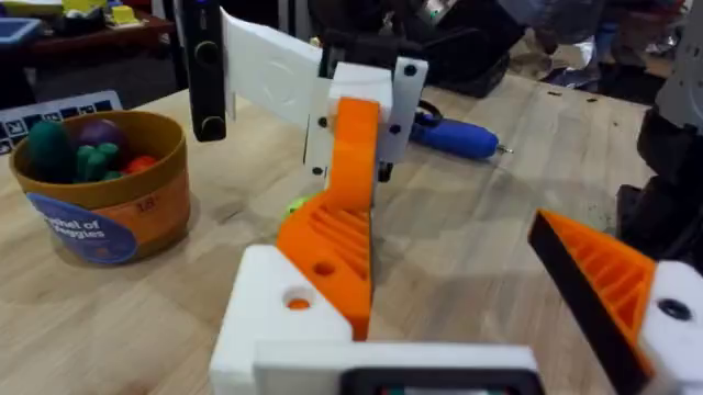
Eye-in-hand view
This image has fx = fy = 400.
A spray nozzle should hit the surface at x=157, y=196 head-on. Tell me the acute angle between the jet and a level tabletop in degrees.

5°

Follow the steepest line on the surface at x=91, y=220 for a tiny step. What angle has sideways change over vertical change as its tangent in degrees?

5°

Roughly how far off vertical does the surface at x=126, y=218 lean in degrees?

6°

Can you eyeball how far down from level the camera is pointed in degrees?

36°

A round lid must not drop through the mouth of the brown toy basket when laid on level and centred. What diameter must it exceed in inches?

5 inches

